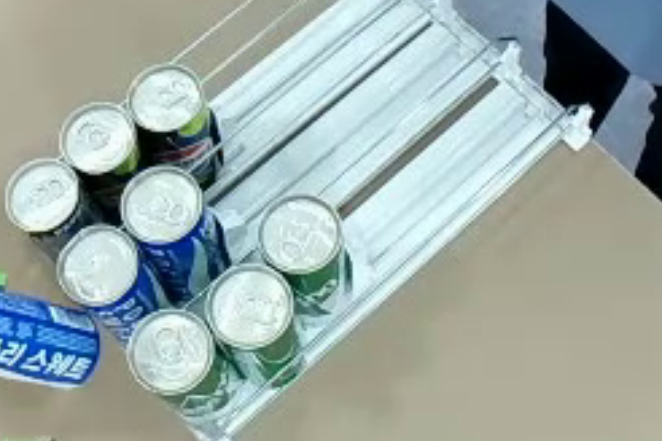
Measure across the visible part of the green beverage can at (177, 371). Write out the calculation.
Physical span ≈ 4.7 cm
Opposite edges: (159, 395), (208, 332)
Span in the image = √((208 − 159)² + (395 − 332)²) = 80 px
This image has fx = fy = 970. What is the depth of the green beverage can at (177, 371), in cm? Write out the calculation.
Depth = focal length × physical span / span in the image = 970 × 4.7 / 80 = 57.0 cm
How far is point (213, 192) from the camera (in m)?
0.742
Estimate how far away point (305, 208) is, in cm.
58.7
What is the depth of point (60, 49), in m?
0.807
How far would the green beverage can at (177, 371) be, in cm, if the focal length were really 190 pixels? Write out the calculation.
Depth = focal length × physical span / span in the image = 190 × 4.7 / 80 = 11.2 cm
